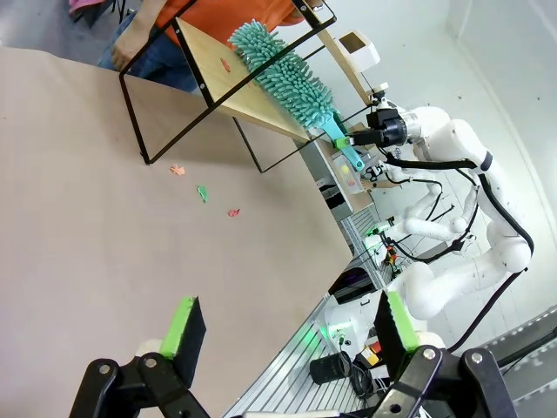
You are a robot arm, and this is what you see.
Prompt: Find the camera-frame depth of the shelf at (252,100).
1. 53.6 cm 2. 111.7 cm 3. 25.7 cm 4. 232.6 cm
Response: 1. 53.6 cm

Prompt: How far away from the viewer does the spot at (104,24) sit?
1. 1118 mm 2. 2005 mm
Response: 2. 2005 mm

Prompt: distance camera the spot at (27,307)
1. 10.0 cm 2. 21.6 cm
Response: 2. 21.6 cm

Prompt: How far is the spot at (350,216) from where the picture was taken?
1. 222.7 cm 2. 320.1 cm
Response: 1. 222.7 cm

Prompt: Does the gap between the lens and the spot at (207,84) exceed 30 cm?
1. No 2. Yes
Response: 2. Yes

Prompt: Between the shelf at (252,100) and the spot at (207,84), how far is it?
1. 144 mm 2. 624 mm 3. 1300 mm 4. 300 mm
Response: 1. 144 mm

